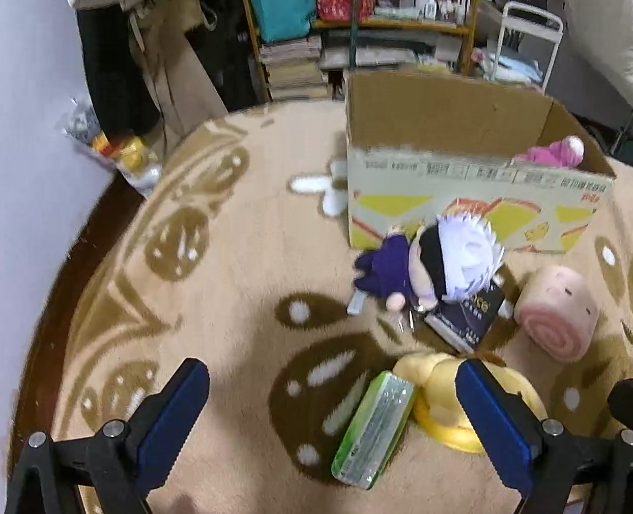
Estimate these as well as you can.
Where along the depth axis is the brown patterned blanket located at (235, 266), counting from the camera?
(A) 176 millimeters
(B) 491 millimeters
(C) 294 millimeters
(C)
The surface at (516, 63) or the surface at (78, 299): which one is farther away from the camera?
(A) the surface at (516, 63)
(B) the surface at (78, 299)
(B)
what is distance of the surface at (483, 174) to the camera
(A) 135 millimeters
(B) 195 millimeters
(C) 93 millimeters
(B)
how far the surface at (78, 299) from the brown patterned blanket located at (235, 266)
(A) 597 millimeters
(B) 982 millimeters
(B)
